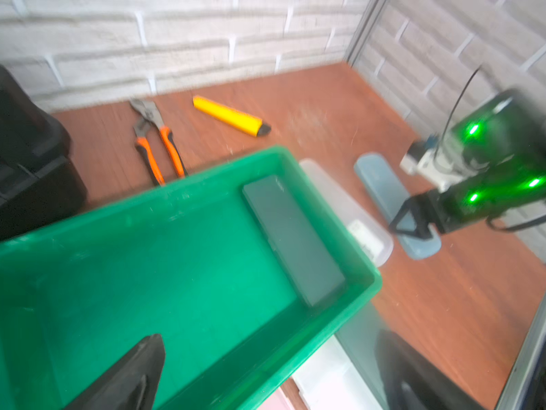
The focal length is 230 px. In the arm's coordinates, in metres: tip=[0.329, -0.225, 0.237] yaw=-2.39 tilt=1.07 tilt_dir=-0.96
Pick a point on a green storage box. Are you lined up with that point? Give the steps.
Green storage box: at (166, 263)
Going straight down, the gripper lands at: (228, 361)
Offset right in the picture ≈ -0.090 m
Offset up in the picture ≈ 0.102 m
Picture right, in the arm's axes = (cos(yaw), sin(yaw)) = (cos(-2.39), sin(-2.39)) = (-0.731, -0.683)
Picture up, in the arm's axes = (-sin(yaw), cos(yaw)) = (0.683, -0.731)
Move = offset right × picture right + offset up × picture up = -0.090 × (-0.731, -0.683) + 0.102 × (0.683, -0.731) = (0.135, -0.013) m
Target = tip + move = (0.329, -0.225) + (0.135, -0.013) = (0.464, -0.238) m
Length of the move = √(0.135² + (-0.013)²) = 0.136 m
Lined up (within 0.02 m)? 0.136 ≥ 0.02, so no
